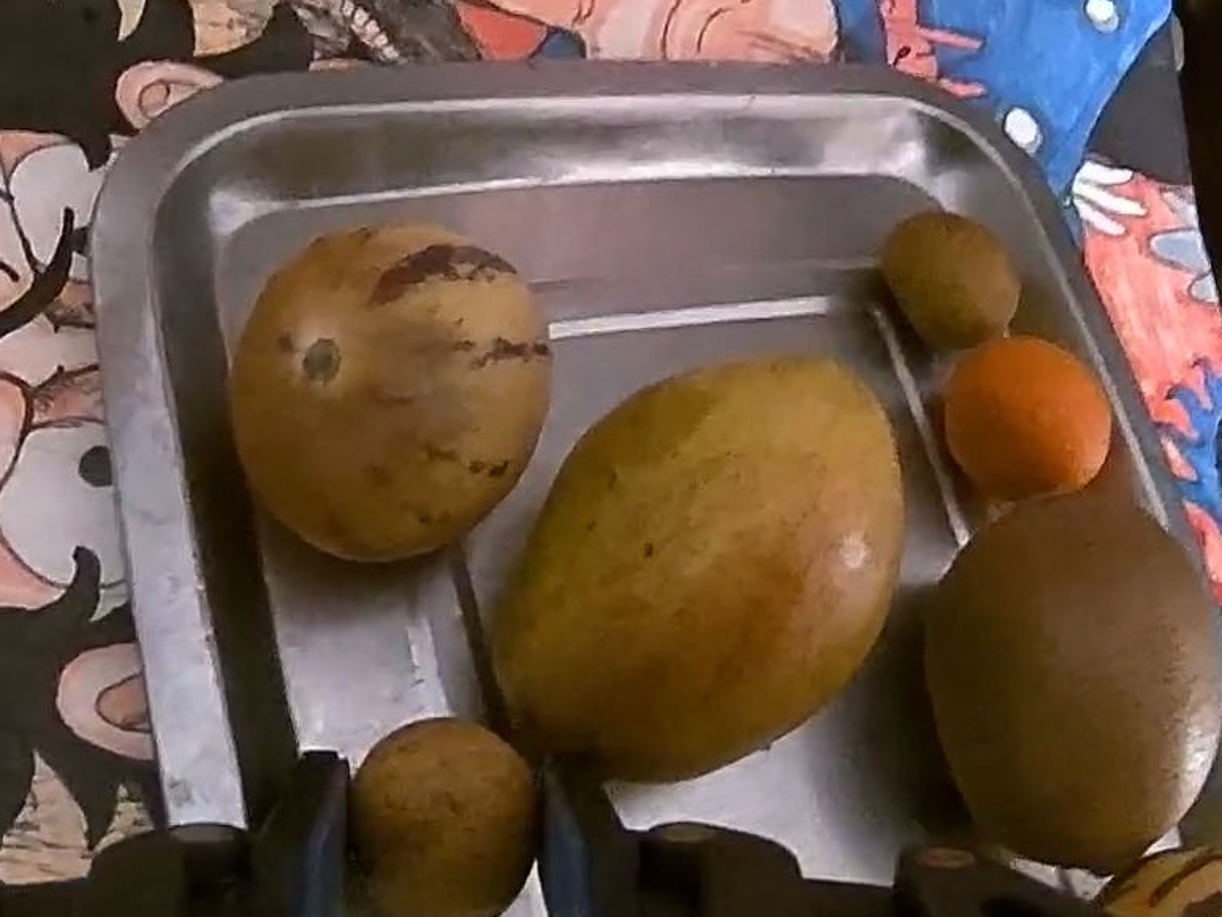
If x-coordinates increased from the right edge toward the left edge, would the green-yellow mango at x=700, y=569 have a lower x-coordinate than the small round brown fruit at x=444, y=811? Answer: yes
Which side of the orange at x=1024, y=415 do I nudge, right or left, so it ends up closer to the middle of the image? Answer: right
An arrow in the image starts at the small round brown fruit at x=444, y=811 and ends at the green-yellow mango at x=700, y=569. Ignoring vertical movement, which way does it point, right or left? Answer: right
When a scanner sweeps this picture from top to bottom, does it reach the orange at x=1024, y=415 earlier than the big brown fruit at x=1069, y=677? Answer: yes
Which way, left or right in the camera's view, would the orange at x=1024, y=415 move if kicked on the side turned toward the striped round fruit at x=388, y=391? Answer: right
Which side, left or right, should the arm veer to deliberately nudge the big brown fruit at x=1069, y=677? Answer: right
